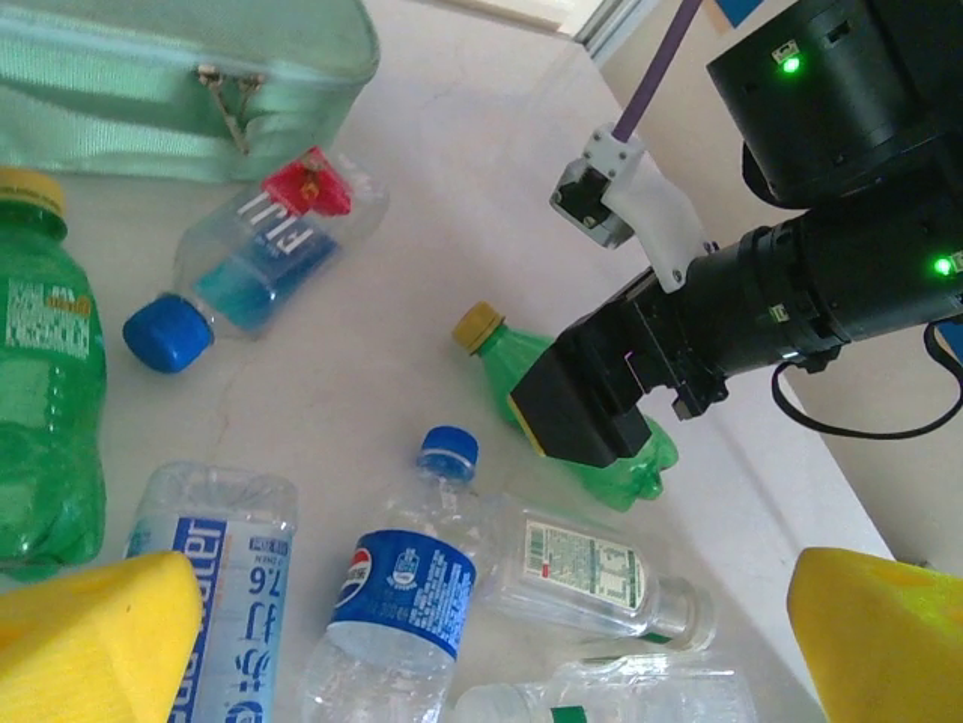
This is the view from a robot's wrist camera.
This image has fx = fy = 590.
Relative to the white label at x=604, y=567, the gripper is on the left.
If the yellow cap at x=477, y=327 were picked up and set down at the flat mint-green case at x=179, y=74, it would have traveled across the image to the left.
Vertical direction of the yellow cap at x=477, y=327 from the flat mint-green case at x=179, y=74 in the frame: down
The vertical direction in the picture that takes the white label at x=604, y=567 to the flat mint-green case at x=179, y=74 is up.
